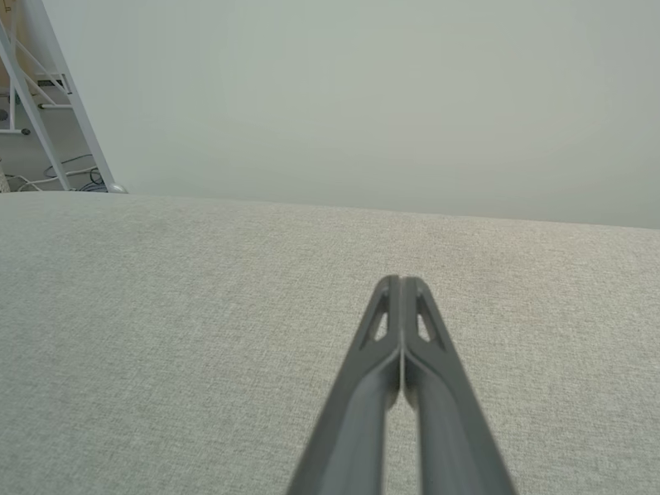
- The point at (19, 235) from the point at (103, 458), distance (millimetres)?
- 334 mm
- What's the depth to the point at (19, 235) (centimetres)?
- Somewhere near 46.8 cm.
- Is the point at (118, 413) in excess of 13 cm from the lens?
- Yes.
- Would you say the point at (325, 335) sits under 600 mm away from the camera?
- Yes.
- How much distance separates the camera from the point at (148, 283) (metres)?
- I'd estimate 0.364 m.
